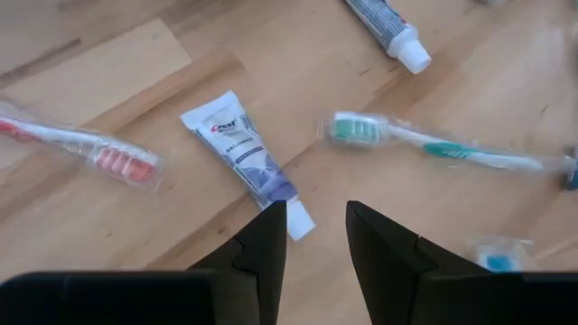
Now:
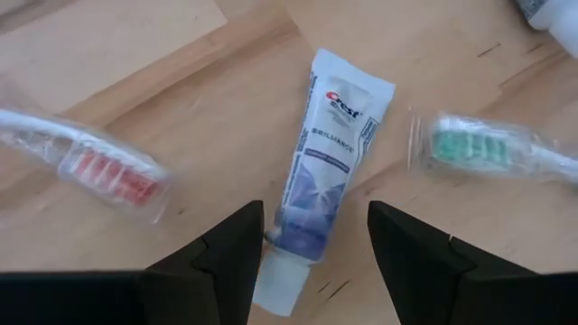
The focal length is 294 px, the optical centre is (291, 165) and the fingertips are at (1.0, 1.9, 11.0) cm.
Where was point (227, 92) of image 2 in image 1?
[195, 107]
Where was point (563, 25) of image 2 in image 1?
[403, 54]
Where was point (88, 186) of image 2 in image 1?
[107, 171]
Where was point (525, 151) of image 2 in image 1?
[385, 129]
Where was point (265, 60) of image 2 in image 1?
[220, 84]
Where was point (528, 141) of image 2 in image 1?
[387, 123]
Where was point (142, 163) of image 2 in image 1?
[142, 153]
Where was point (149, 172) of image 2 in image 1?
[147, 159]
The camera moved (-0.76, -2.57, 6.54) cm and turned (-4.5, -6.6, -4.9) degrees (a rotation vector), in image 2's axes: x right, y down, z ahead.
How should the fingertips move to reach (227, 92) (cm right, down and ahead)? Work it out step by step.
Match in image 1: (195, 107)
Lens distortion: small
Corrected for the turn = (195, 107) rotated by (4.5, 6.6, 4.9) degrees = (236, 78)
Shift in y = 78 - 92 = -14 px
Pixels from centre = 78 - 165 = -87 px
Depth = (focal length * move down - pixels from centre * move ahead) / shift = (294 * (-2.57) - (-87) * 6.54) / (-14) = (-755.58 - (-568.98)) / (-14) = -186.6 / (-14) = 13.3 cm
Right of the camera = (x - centre x) * depth / focal length = (227 - 291) * 13.3 / 294 = -2.9 cm
Down from the camera = (y - centre y) * depth / focal length = (92 - 165) * 13.3 / 294 = -3.3 cm
From the fingertips = (right, down, depth) - fingertips = (-2.9, -3.3, 13.3) - (1.0, 1.9, 11.0) = (-3.9, -5.2, 2.3) cm
Between the fingers? no
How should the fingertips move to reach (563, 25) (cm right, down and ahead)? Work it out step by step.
Match in image 1: (403, 54)
Lens distortion: small
Corrected for the turn = (403, 54) rotated by (4.5, 6.6, 4.9) degrees = (460, 32)
Shift in x = 460 - 563 = -103 px
Pixels from centre = 460 - 291 = 169 px
Depth = (focal length * move right - pixels from centre * move ahead) / shift = (294 * (-0.76) - 169 * 6.54) / (-103) = (-223.44 - 1105.26) / (-103) = -1328.7 / (-103) = 12.9 cm
Right of the camera ≈ 12.1 cm
Down from the camera ≈ -6.2 cm
From the fingertips = (right, down, depth) - fingertips = (12.1, -6.2, 12.9) - (1.0, 1.9, 11.0) = (11.1, -8.1, 1.9) cm
Between the fingers? no
